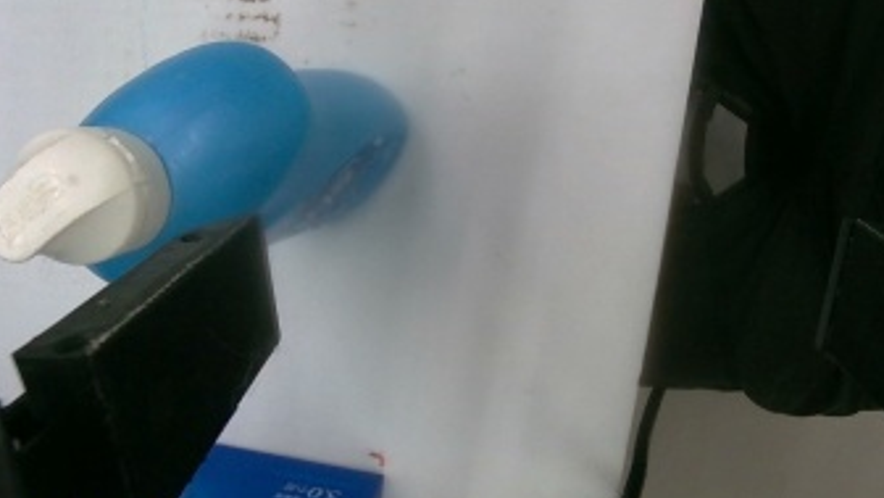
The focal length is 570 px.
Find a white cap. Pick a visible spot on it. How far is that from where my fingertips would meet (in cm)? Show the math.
Where the fingertips would meet: pixel (538, 254), depth: about 11.4 cm
White cap: pixel (77, 209), depth: about 13.1 cm
Forward = object depth - fingertip depth = 13.1 - 11.4 = 1.7 cm
Right of the fingertips: about -10.5 cm
Down from the fingertips: about -0.9 cm
Distance = sqrt(forward^2 + right^2 + down^2) = sqrt(1.7^2 + (-10.5)^2 + (-0.9)^2) = 10.7 cm
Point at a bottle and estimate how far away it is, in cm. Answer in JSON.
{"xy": [232, 135], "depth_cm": 15.9}
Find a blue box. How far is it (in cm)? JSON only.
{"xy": [253, 491], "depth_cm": 31.5}
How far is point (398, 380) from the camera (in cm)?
33.7
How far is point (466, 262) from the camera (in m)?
0.324
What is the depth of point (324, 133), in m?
0.202
